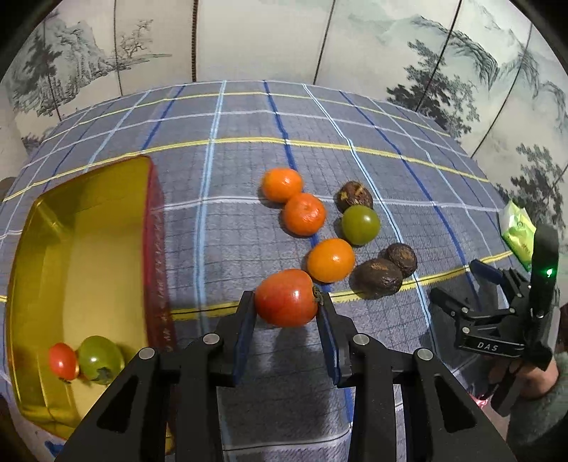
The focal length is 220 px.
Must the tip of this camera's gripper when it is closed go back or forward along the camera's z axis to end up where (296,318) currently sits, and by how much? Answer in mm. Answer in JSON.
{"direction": "back", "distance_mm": 26}

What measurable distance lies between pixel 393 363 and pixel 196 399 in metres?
0.07

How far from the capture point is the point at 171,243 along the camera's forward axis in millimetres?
176

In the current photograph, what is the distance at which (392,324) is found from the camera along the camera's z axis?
16.3 cm

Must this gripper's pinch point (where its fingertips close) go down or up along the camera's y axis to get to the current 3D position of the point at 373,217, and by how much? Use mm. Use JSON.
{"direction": "up", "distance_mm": 55}

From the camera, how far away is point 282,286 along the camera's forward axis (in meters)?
0.11

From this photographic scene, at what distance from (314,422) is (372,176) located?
11.27 inches

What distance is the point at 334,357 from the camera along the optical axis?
2.69 inches

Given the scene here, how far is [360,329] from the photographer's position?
6.23 inches

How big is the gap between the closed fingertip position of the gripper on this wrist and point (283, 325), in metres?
0.02

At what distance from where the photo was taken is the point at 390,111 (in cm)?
48.4

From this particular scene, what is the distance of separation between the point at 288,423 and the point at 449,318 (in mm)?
187

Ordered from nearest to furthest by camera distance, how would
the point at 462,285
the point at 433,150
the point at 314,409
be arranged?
1. the point at 314,409
2. the point at 462,285
3. the point at 433,150

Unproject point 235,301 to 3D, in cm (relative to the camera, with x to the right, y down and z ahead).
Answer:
(-3.6, 4.6, 15.6)

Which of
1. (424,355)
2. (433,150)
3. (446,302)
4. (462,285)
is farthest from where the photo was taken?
(433,150)

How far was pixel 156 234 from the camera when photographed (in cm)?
15.2

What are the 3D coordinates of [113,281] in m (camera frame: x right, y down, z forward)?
(-0.149, 0.037, 0.146)

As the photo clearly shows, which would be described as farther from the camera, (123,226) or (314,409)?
(123,226)

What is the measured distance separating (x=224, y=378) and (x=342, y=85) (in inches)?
39.65

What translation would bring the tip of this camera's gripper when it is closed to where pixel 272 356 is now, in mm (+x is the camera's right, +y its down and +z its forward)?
(-8, 46, 5)

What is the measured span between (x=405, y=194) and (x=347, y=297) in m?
0.18

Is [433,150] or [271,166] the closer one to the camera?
[271,166]

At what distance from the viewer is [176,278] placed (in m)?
0.16

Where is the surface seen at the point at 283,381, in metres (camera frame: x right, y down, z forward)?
(0.000, 0.097, 0.127)

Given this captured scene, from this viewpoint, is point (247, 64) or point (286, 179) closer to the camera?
point (286, 179)

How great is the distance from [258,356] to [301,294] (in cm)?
6.8

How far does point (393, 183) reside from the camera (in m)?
0.27
